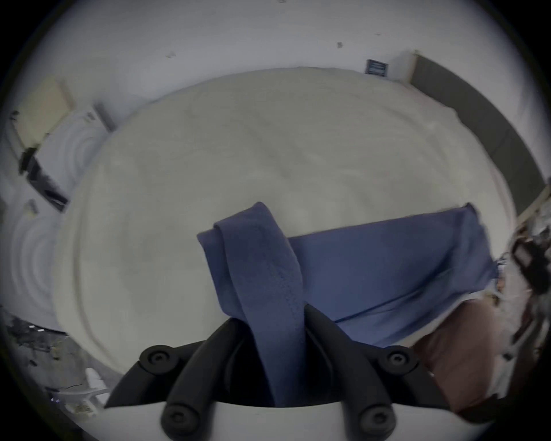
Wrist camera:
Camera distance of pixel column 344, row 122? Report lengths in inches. Depth: 13.0 inches.
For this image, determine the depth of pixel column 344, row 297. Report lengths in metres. Its depth is about 0.174 metres.
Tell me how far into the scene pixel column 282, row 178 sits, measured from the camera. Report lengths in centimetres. It's 25.9 centimetres away.
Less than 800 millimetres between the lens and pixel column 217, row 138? yes
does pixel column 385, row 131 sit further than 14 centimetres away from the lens yes
